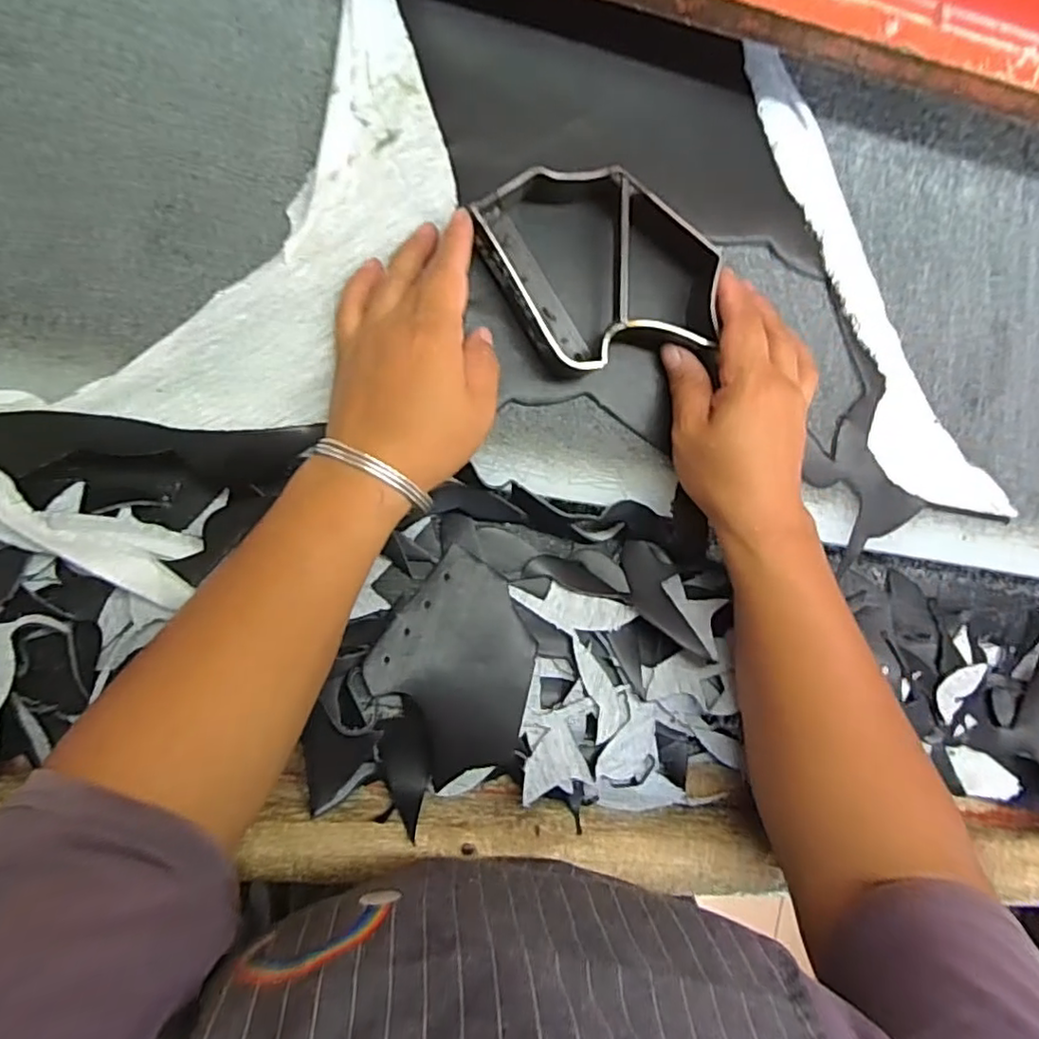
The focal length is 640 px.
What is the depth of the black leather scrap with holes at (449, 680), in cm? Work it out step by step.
Opposite edges: (400, 607), (509, 760)
Real size ~ 11.6 cm
Size in pixels = sqrt((509 - 400)**2 + (760 - 607)**2) = 188 px
Distance = focal length * real size / size in pixels = 640 * 11.6 / 188 = 39.5 cm
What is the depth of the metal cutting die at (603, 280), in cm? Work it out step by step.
Opposite edges: (478, 256), (721, 256)
Real size ~ 14.1 cm
Size in pixels = 721 - 478 = 243 px
Distance = focal length * real size / size in pixels = 640 * 14.1 / 243 = 37.1 cm
